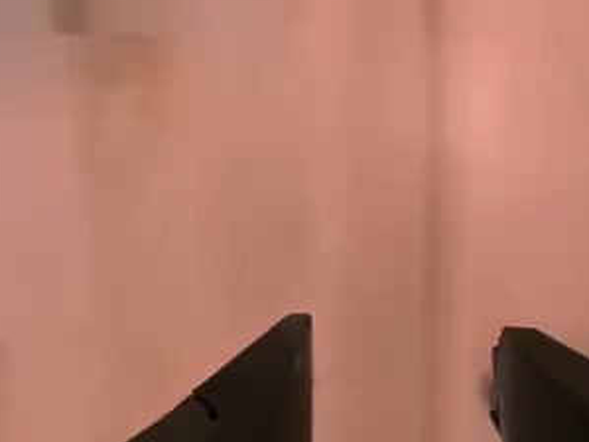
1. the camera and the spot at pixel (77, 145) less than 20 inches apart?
yes
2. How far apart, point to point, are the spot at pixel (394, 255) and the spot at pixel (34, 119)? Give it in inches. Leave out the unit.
4.8
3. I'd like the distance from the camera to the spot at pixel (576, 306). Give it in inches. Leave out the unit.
7.8
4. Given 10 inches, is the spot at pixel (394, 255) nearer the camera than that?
yes
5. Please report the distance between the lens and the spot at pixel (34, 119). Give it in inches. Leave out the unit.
8.2
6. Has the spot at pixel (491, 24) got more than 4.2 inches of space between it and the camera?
yes
